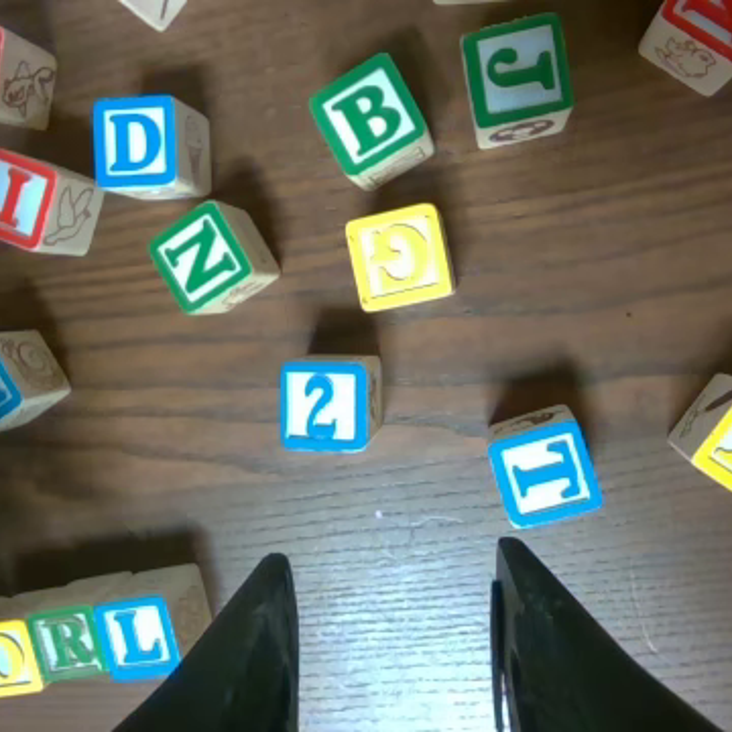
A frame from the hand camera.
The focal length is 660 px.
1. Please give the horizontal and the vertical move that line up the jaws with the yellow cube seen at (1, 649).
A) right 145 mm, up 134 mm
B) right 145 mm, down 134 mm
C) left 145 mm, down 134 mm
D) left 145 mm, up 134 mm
C) left 145 mm, down 134 mm
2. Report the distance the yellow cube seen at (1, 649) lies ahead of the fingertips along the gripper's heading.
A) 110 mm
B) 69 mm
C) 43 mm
A) 110 mm
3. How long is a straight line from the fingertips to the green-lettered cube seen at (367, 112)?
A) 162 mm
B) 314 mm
A) 162 mm
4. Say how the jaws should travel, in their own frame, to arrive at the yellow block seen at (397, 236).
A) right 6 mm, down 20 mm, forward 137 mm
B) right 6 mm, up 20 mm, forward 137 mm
B) right 6 mm, up 20 mm, forward 137 mm
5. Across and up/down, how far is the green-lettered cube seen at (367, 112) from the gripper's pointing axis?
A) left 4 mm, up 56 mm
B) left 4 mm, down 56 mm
A) left 4 mm, up 56 mm
